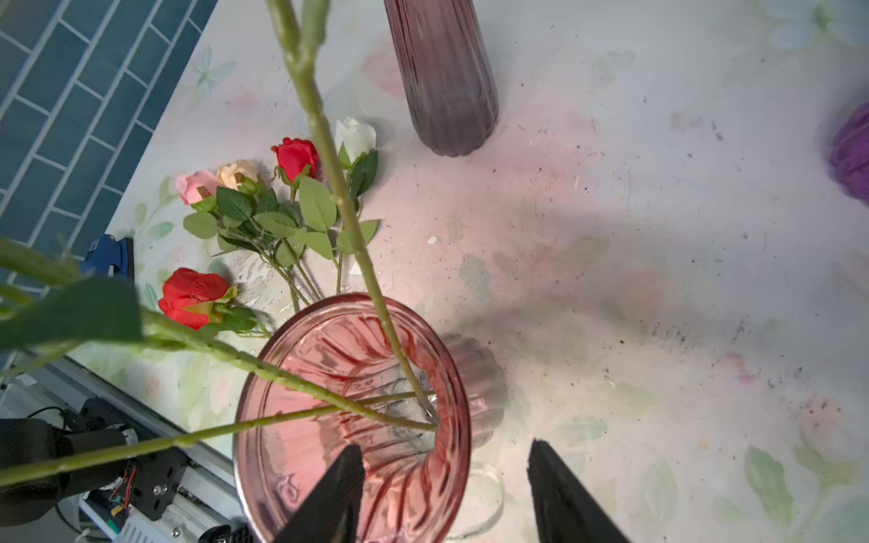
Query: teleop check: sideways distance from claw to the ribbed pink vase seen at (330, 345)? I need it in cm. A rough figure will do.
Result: Left: 5cm.
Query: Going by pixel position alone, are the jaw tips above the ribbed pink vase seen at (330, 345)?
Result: No.
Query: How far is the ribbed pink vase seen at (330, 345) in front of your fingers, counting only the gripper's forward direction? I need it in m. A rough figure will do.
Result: ~0.05m.
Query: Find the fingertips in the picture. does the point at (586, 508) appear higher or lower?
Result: Lower.
